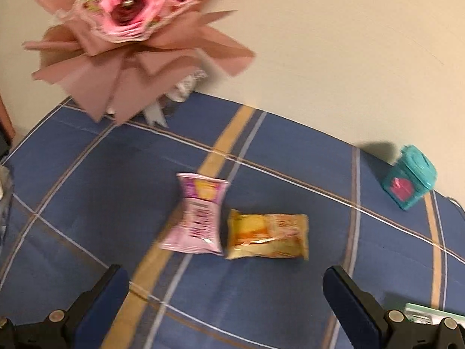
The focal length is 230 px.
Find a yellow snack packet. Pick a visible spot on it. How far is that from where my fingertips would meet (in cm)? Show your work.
Where the fingertips would meet: pixel (223, 261), depth ≈ 13.1 cm
Yellow snack packet: pixel (255, 235), depth ≈ 24.3 cm
Forward = object depth - fingertip depth = 24.3 - 13.1 = 11.2 cm
Right of the fingertips ≈ 3.4 cm
Down from the fingertips ≈ 0.2 cm
Distance = √(forward² + right² + down²) = √(11.2² + 3.4² + 0.2²) = 11.7 cm
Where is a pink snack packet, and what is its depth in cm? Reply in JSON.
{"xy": [195, 233], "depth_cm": 24.2}
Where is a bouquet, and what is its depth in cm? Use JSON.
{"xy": [132, 30], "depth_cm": 18.5}
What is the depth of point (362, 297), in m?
0.07
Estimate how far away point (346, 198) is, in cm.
32.6
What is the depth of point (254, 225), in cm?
25.0
